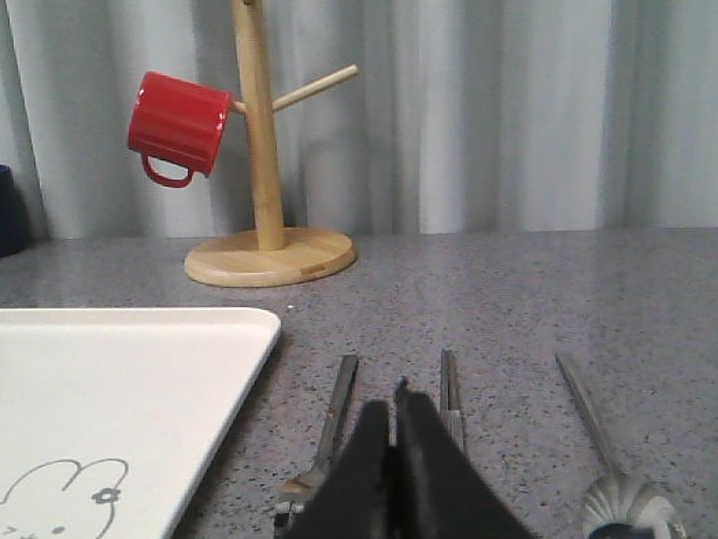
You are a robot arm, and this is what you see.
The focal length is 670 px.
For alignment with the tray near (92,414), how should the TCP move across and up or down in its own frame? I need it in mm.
left: 157, down: 128

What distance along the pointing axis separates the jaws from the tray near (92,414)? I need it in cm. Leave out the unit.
20.5

